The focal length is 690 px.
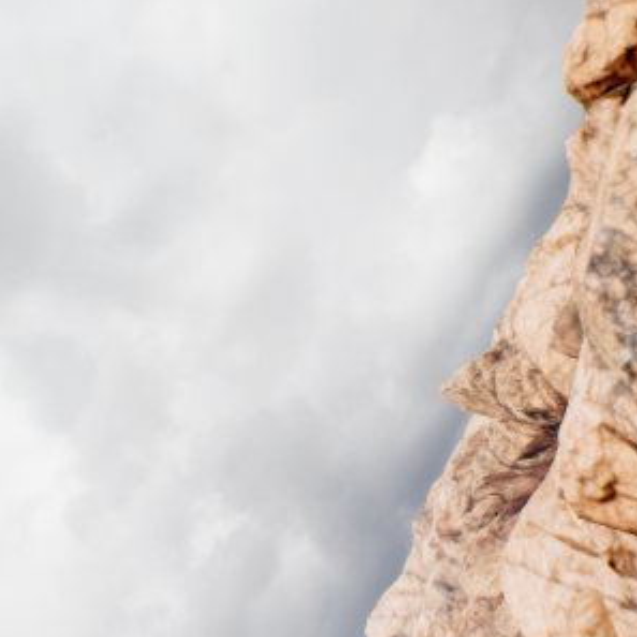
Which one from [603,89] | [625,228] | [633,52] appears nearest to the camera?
[625,228]

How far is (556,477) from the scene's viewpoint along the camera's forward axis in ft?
155

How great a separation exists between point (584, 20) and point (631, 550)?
116 ft

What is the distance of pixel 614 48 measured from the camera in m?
45.5

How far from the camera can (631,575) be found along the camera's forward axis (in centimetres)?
3511

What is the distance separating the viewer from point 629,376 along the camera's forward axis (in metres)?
27.7

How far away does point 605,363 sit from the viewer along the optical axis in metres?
29.9

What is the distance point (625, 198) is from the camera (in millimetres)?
26935

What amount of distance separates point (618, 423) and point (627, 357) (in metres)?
3.32

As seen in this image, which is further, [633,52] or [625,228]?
[633,52]

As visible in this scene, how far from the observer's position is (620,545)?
35.1m

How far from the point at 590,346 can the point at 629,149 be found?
8.85 meters

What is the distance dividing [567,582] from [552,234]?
26528mm

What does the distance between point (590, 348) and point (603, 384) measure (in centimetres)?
243

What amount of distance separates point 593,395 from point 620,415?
2.21 m

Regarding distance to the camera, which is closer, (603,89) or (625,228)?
(625,228)

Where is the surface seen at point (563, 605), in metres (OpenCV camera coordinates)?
(17.79, 20.86, 50.40)

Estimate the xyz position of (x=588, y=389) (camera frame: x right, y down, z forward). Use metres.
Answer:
(11.94, 3.17, 30.96)

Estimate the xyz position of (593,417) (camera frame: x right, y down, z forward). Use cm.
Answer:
(1214, 440, 3097)

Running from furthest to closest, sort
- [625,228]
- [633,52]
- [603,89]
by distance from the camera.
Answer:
[603,89] > [633,52] > [625,228]

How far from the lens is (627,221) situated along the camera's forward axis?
2721cm

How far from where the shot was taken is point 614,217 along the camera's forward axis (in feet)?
90.3
